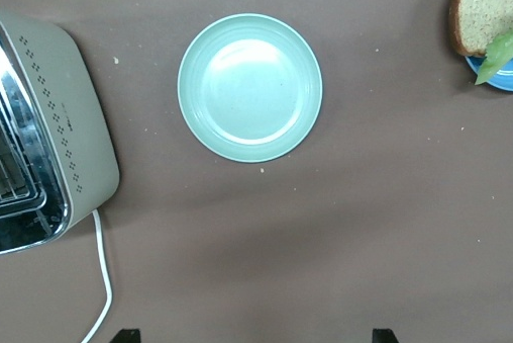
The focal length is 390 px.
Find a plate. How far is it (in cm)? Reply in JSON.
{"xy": [249, 88], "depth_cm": 55.3}
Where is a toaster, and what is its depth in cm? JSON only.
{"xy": [38, 166], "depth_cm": 38.9}
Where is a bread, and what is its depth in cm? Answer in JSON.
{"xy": [489, 1], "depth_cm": 51.5}
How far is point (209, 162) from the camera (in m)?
0.583
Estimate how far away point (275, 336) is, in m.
0.668
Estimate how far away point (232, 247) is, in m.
0.620
